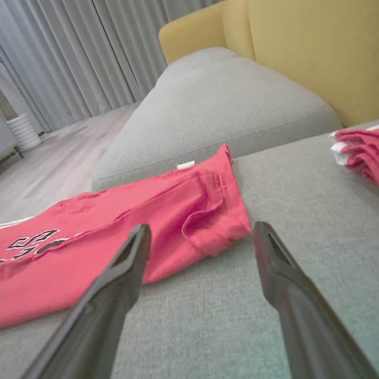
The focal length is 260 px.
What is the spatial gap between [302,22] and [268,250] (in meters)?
0.773

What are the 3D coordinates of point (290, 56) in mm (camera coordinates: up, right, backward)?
(404, 308, -804)

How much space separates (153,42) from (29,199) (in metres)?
2.470

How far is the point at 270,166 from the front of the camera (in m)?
0.286

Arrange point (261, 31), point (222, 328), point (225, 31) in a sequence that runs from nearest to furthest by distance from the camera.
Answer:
1. point (222, 328)
2. point (261, 31)
3. point (225, 31)

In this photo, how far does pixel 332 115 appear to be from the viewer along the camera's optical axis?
50.6cm

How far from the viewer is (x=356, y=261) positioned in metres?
0.146

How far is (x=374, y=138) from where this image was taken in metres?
0.170

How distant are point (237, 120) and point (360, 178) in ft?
1.152

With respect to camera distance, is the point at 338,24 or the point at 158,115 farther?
the point at 158,115

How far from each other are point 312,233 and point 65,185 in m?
1.679

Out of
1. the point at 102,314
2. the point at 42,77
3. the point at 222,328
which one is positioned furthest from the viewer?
the point at 42,77

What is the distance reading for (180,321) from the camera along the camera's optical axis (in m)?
0.149

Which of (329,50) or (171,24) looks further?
(171,24)

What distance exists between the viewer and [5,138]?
258.9cm

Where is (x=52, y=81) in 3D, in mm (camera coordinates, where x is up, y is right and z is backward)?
(1368, -1731, -3431)

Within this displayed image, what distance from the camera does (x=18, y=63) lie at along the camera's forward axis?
3.331 meters

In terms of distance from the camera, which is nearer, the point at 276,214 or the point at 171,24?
the point at 276,214

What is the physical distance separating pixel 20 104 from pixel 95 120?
98.4 centimetres

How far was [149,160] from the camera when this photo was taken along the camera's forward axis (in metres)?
0.545

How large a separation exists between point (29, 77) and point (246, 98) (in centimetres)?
372.9

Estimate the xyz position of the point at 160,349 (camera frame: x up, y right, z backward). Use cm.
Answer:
(-8.9, -1.6, -13.8)

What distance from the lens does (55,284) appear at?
0.209 meters
